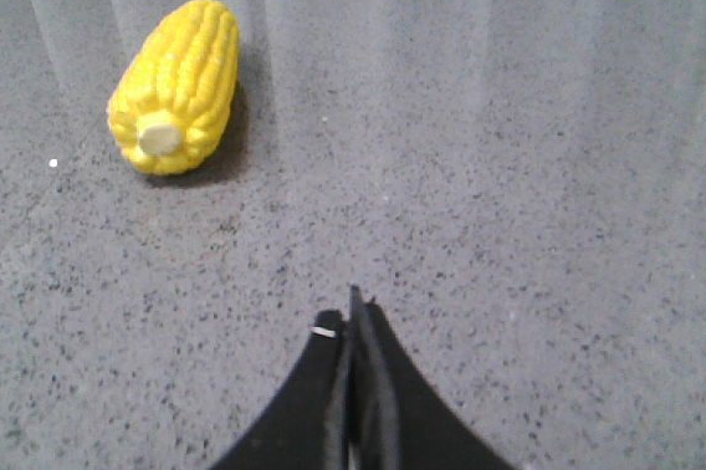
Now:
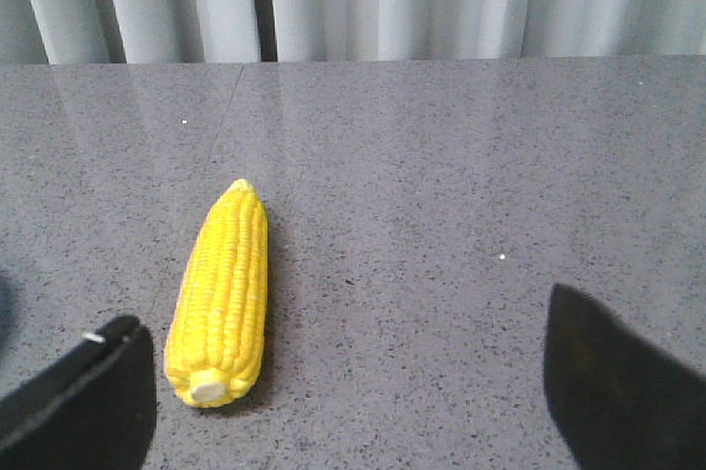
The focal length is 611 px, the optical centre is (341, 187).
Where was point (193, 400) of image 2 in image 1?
[142, 155]
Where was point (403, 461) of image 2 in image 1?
[392, 217]
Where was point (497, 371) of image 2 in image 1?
[502, 149]
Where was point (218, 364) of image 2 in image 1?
[169, 104]
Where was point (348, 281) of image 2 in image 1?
[331, 91]
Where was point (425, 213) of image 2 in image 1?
[419, 44]
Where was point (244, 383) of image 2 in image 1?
[202, 134]
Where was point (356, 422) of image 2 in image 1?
[337, 189]
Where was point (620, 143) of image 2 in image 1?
out of view
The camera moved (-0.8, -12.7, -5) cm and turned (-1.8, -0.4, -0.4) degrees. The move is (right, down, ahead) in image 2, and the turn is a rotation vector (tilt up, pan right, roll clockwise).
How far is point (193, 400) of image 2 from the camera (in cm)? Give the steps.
In image 1: (142, 155)
Lens distortion: small
With the camera's turn undone = (142, 155) rotated by (1.8, 0.4, 0.4) degrees = (147, 134)
Parallax in y = 134 - 400 = -266 px
Pixels from centre = 134 - 187 = -53 px
Depth = (focal length * move down - pixels from centre * move ahead) / parallax = (611 * (-12.7) - (-53) * (-5)) / (-266) = (-7759.7 - 265) / (-266) = -8024.7 / (-266) = 30.2 cm
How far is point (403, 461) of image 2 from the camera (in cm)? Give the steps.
In image 1: (392, 217)
Lens distortion: small
With the camera's turn undone = (392, 217) rotated by (1.8, 0.4, 0.4) degrees = (396, 198)
Parallax in y = 198 - 461 = -263 px
Pixels from centre = 198 - 187 = 11 px
Depth = (focal length * move down - pixels from centre * move ahead) / parallax = (611 * (-12.7) - 11 * (-5)) / (-263) = (-7759.7 - (-55)) / (-263) = -7704.7 / (-263) = 29.3 cm
